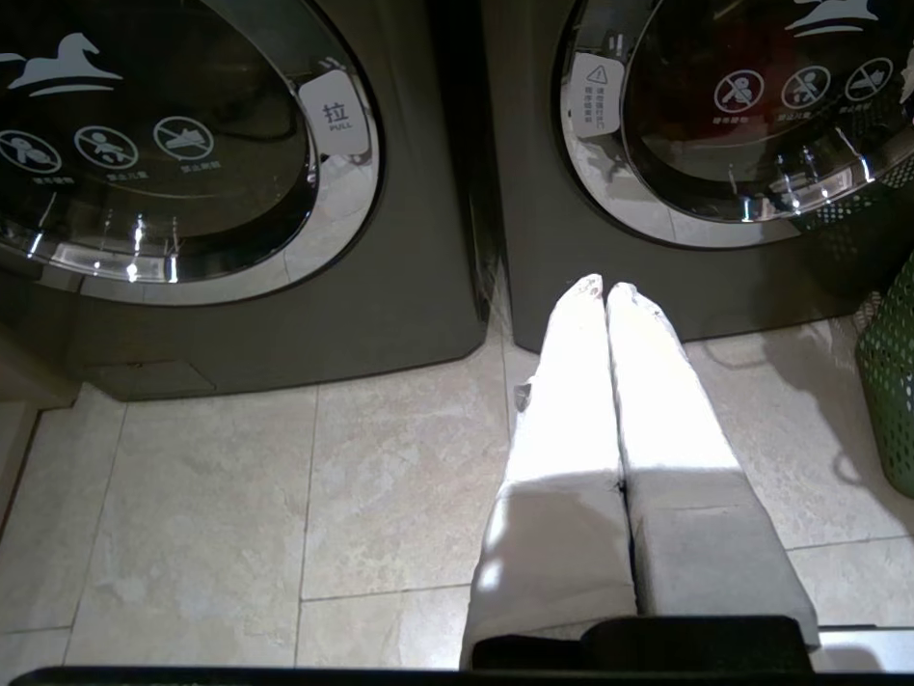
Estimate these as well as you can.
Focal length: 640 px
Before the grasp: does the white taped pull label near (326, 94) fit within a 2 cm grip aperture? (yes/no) No
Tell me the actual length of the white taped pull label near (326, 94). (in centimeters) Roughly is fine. 9 cm
